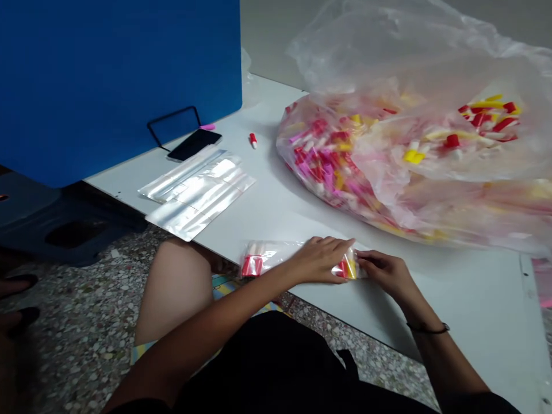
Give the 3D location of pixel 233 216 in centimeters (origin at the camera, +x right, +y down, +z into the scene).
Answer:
(-8.9, 2.6, 37.8)

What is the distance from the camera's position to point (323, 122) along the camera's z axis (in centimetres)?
38.8

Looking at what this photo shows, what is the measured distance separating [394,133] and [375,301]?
16.74 inches

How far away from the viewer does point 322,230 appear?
0.399 m

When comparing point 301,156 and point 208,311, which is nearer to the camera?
point 208,311

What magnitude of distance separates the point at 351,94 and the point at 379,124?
0.565 ft

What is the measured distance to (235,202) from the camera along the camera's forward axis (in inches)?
15.85

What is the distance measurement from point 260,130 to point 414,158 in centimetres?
44.3

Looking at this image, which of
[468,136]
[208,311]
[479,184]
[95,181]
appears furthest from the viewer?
[95,181]

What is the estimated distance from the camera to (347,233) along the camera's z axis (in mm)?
409

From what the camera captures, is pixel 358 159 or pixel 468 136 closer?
pixel 358 159

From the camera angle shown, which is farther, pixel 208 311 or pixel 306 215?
pixel 306 215

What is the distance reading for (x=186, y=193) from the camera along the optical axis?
0.363 metres

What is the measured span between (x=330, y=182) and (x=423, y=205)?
0.176 meters

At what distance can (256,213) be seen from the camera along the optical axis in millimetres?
393

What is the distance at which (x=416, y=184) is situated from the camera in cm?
36.0

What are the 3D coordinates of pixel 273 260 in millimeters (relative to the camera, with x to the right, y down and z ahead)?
(-6, 133, 339)

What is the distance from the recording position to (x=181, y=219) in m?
0.341

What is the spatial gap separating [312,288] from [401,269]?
154 millimetres

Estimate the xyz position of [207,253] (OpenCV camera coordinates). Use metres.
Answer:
(-0.158, 0.141, 0.407)

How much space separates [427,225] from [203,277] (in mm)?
436

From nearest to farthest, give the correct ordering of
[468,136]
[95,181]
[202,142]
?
1. [468,136]
2. [95,181]
3. [202,142]

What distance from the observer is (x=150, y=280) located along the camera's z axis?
338mm
